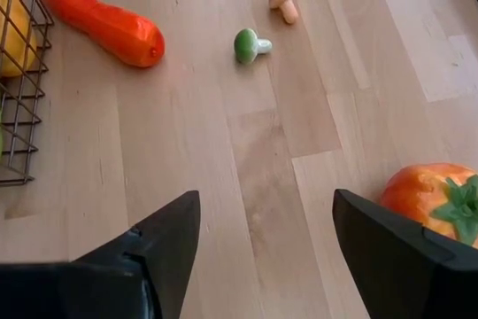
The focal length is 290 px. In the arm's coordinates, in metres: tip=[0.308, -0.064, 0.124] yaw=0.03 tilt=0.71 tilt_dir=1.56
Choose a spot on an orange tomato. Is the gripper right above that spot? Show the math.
Orange tomato: at (417, 193)
Where the gripper would land: (244, 238)
Offset right in the image ≈ 0.113 m
Offset up in the image ≈ 0.025 m
Image right, in the arm's axes = (cos(yaw), sin(yaw)) = (cos(0.03), sin(0.03)) = (1.000, 0.030)
Image up, in the arm's axes = (-sin(yaw), cos(yaw)) = (-0.030, 1.000)
Move = offset right · image right + offset up · image up = 0.113 · (1.000, 0.030) + 0.025 · (-0.030, 1.000) = (0.112, 0.028) m
Goal = tip + move = (0.308, -0.064) + (0.112, 0.028) = (0.420, -0.036) m
Length of the move = √(0.112² + 0.028²) = 0.115 m
Lined up (within 0.02 m)? 0.115 ≥ 0.02, so no
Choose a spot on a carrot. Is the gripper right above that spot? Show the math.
Carrot: at (122, 30)
Where the gripper would land: (244, 238)
Offset right in the image ≈ -0.106 m
Offset up in the image ≈ 0.169 m
Image right, in the arm's axes = (cos(yaw), sin(yaw)) = (cos(0.03), sin(0.03)) = (1.000, 0.030)
Image up, in the arm's axes = (-sin(yaw), cos(yaw)) = (-0.030, 1.000)
Move = offset right · image right + offset up · image up = -0.106 · (1.000, 0.030) + 0.169 · (-0.030, 1.000) = (-0.111, 0.166) m
Goal = tip + move = (0.308, -0.064) + (-0.111, 0.166) = (0.197, 0.102) m
Length of the move = √((-0.111)² + 0.166²) = 0.200 m
Lined up (within 0.02 m)? 0.200 ≥ 0.02, so no
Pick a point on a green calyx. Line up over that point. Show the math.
Green calyx: at (468, 209)
Where the gripper would land: (244, 238)
Offset right in the image ≈ 0.139 m
Offset up in the image ≈ 0.013 m
Image right, in the arm's axes = (cos(yaw), sin(yaw)) = (cos(0.03), sin(0.03)) = (1.000, 0.030)
Image up, in the arm's axes = (-sin(yaw), cos(yaw)) = (-0.030, 1.000)
Move = offset right · image right + offset up · image up = 0.139 · (1.000, 0.030) + 0.013 · (-0.030, 1.000) = (0.139, 0.017) m
Goal = tip + move = (0.308, -0.064) + (0.139, 0.017) = (0.447, -0.047) m
Length of the move = √(0.139² + 0.017²) = 0.140 m
Lined up before the move (within 0.02 m)? 0.140 ≥ 0.02, so no
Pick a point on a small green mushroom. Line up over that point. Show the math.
Small green mushroom: at (250, 45)
Where the gripper would land: (244, 238)
Offset right in the image ≈ 0.004 m
Offset up in the image ≈ 0.165 m
Image right, in the arm's axes = (cos(yaw), sin(yaw)) = (cos(0.03), sin(0.03)) = (1.000, 0.030)
Image up, in the arm's axes = (-sin(yaw), cos(yaw)) = (-0.030, 1.000)
Move = offset right · image right + offset up · image up = 0.004 · (1.000, 0.030) + 0.165 · (-0.030, 1.000) = (-0.001, 0.165) m
Goal = tip + move = (0.308, -0.064) + (-0.001, 0.165) = (0.307, 0.101) m
Length of the move = √((-0.001)² + 0.165²) = 0.165 m
Lined up before the move (within 0.02 m)? 0.165 ≥ 0.02, so no
